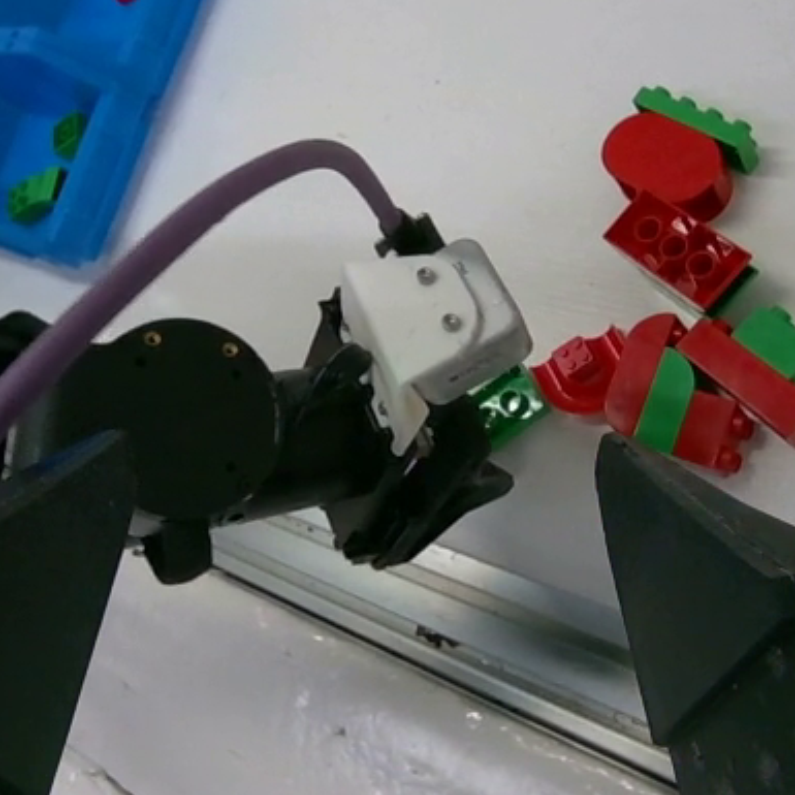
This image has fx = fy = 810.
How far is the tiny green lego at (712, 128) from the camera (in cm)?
40.5
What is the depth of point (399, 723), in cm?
42.0
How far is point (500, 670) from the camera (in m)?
0.417
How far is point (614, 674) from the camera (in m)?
0.383
